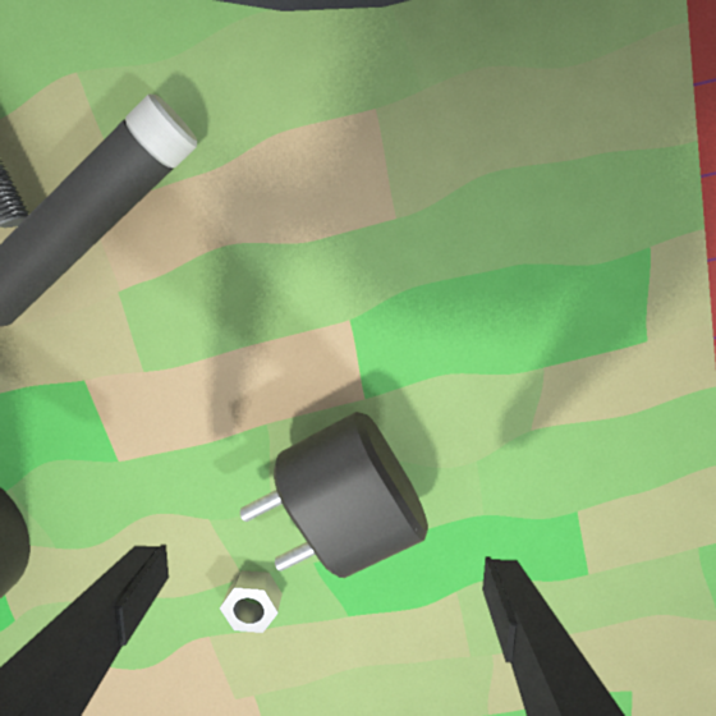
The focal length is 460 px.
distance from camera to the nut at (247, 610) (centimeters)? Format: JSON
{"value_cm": 15.2}
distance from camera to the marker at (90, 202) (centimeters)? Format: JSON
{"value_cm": 11.2}
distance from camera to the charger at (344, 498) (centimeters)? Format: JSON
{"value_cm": 11.7}
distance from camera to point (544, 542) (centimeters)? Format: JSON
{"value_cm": 14.7}
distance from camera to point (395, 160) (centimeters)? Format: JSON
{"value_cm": 12.1}
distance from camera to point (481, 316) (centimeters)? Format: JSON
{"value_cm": 13.0}
